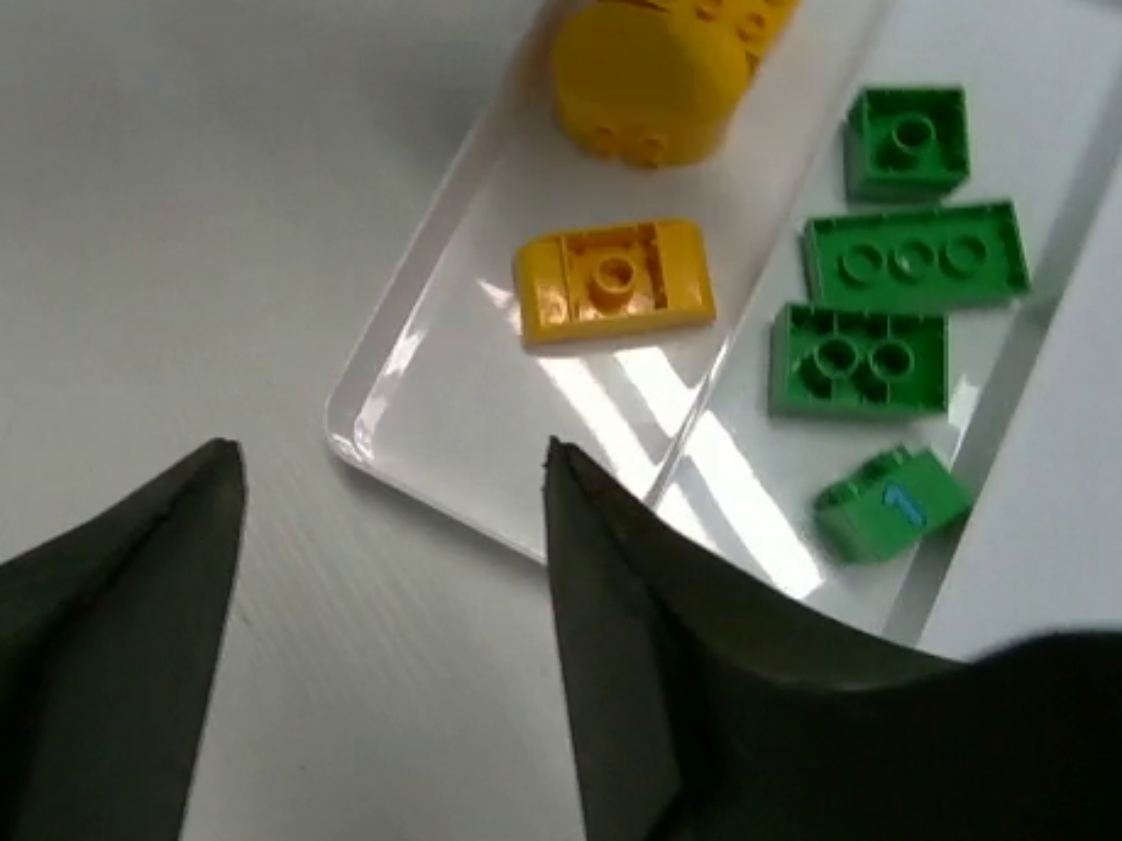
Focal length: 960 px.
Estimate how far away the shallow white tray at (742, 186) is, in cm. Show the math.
Real span ≈ 19.4 cm
Endpoints: (513, 66), (1039, 341)
Apparent span = √((1039 - 513)² + (341 - 66)²) = 594 px
Distance from the camera = focal length × real span / apparent span = 960 × 19.4 / 594 = 31.4 cm
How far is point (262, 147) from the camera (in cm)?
35.7
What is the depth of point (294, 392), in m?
0.334
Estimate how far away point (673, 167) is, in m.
0.332
